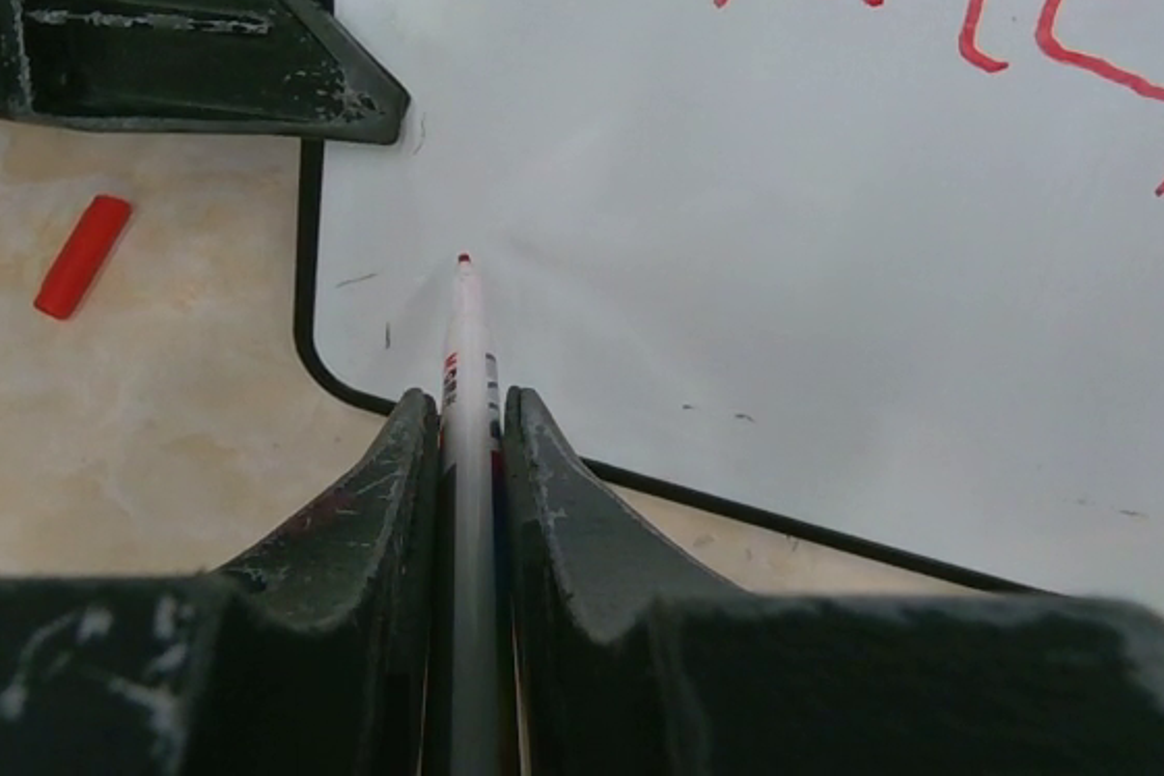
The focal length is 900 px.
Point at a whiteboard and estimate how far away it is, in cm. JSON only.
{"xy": [872, 314], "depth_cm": 20.2}
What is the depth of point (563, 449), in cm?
11.7
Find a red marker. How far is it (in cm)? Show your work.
Location: (90, 245)
Edges: (48, 313), (117, 198)
Span in the image = √((117 - 48)² + (313 - 198)²) = 134 px
Actual span ≈ 4.2 cm
Depth = focal length · actual span / span in the image = 900 · 4.2 / 134 = 28.2 cm
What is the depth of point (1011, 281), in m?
0.19
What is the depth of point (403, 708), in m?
0.08
